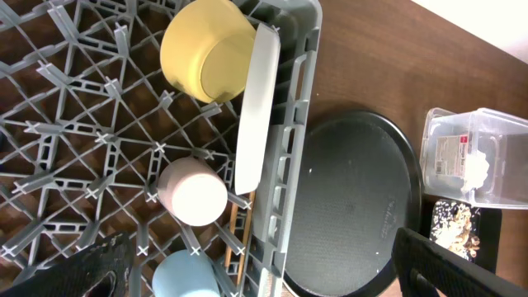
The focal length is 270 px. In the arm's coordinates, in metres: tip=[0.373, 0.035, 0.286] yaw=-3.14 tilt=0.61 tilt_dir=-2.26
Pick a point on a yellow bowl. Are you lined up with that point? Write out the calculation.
Yellow bowl: pixel (208, 40)
Where the gripper would land if it went straight down: (185, 181)
Gap right in the picture ≈ 0.017 m
Gap up in the picture ≈ 0.138 m
Picture right, in the arm's axes = (cos(yaw), sin(yaw)) = (cos(-3.14), sin(-3.14)) = (-1.000, -0.002)
Picture up, in the arm's axes = (-sin(yaw), cos(yaw)) = (0.002, -1.000)
Move = gap right × picture right + gap up × picture up = 0.017 × (-1.000, -0.002) + 0.138 × (0.002, -1.000) = (-0.017, -0.138) m
Target = tip + move = (0.373, 0.035) + (-0.017, -0.138) = (0.356, -0.103) m
Distance to move = √((-0.017)² + (-0.138)²) = 0.139 m
Lined up (within 0.02 m)? 0.139 ≥ 0.02, so no
